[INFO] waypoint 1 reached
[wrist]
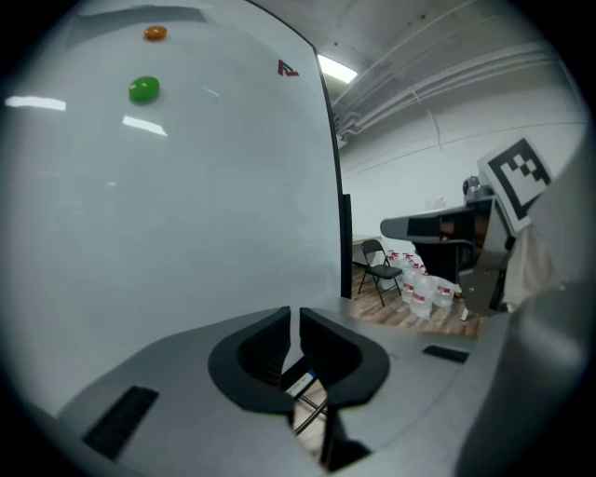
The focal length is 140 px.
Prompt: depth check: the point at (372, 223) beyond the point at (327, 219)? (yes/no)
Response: Yes.

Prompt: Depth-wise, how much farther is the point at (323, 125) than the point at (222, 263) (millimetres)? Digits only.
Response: 137

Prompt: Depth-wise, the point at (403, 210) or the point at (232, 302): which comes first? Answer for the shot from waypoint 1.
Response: point at (232, 302)

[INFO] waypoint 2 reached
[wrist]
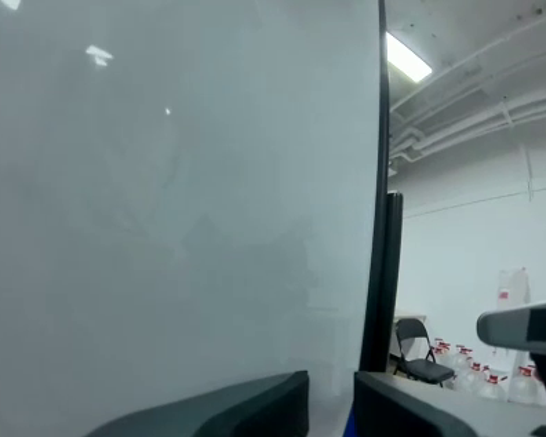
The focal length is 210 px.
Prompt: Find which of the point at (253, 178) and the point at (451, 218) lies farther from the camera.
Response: point at (451, 218)

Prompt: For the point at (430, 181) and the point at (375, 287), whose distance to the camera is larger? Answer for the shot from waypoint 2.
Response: point at (430, 181)

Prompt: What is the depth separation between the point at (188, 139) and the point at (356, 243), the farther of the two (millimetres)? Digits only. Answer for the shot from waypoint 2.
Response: 65

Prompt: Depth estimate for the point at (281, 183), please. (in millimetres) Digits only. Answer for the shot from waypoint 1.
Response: 187

